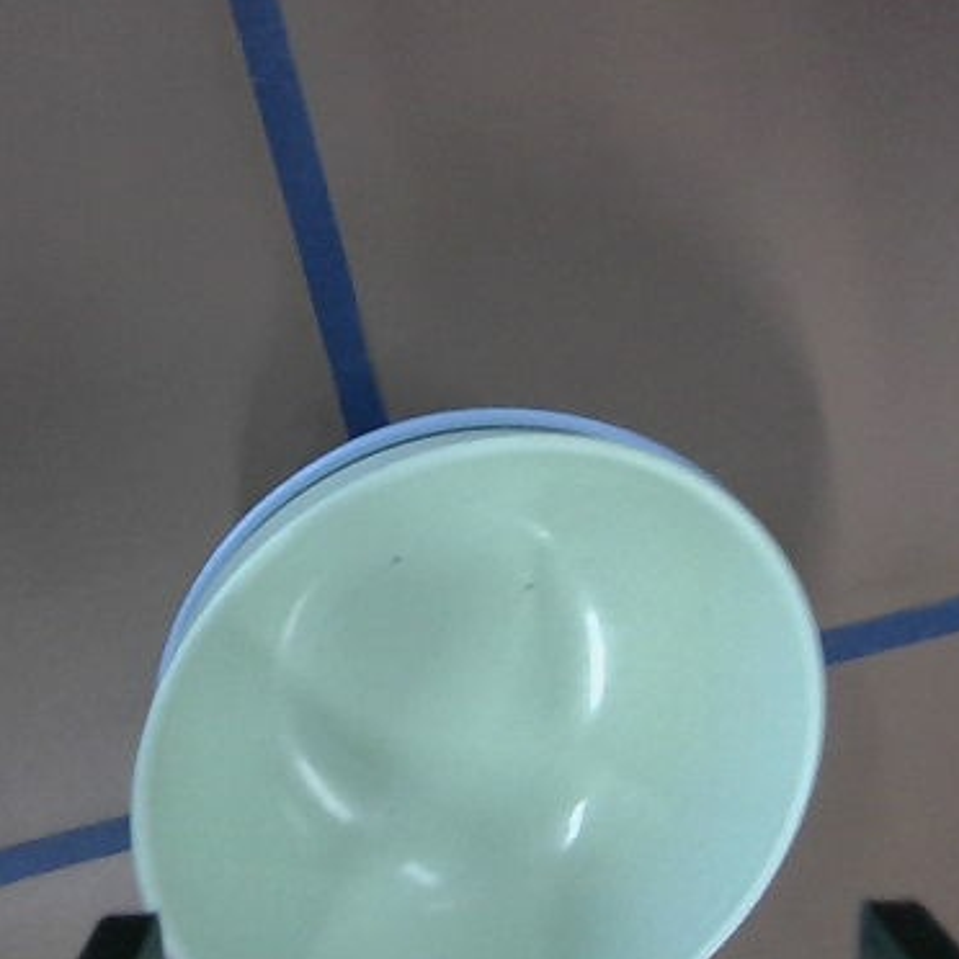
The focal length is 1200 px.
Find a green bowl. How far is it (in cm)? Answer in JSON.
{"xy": [475, 766], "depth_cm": 29.5}
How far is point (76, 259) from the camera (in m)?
0.267
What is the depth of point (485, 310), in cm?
27.4
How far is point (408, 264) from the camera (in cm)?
27.0
